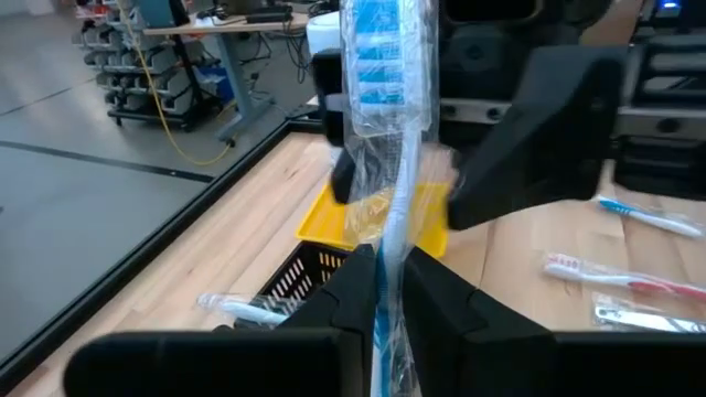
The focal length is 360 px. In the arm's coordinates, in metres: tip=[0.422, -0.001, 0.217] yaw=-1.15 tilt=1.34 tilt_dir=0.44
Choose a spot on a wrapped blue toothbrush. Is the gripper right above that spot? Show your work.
Wrapped blue toothbrush: at (381, 99)
Going straight down, the gripper lands at: (388, 263)
Error right in the picture: about 0.000 m
Error up in the picture: about 0.017 m
Picture right, in the arm's axes = (cos(yaw), sin(yaw)) = (cos(-1.15), sin(-1.15)) = (0.408, -0.913)
Picture up, in the arm's axes = (-sin(yaw), cos(yaw)) = (0.913, 0.408)
Move = error right * picture right + error up * picture up = 0.000 * (0.408, -0.913) + 0.017 * (0.913, 0.408) = (0.016, 0.007) m
Target = tip + move = (0.422, -0.001) + (0.016, 0.007) = (0.438, 0.006) m
Length of the move = sqrt(0.016^2 + 0.007^2) = 0.017 m
Lined up (within 0.02 m)? 0.017 < 0.02, so yes
